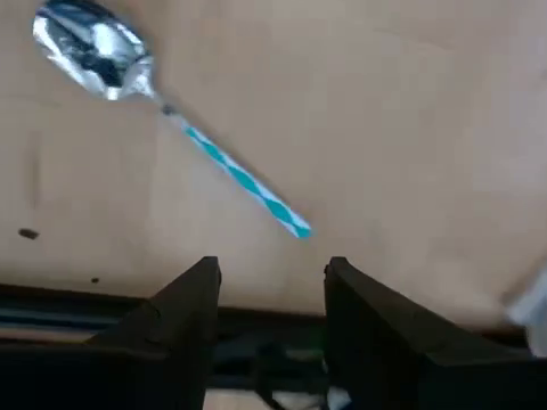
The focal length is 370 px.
Side offset from my fingertips to the teal-striped handle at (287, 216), in centimetres? Use signs: + is right. +1.9
Relative to the gripper's current aim, how far over and up or down is the spoon, in centimetres? Use signs: + is right and down. (-7.6, -6.7)
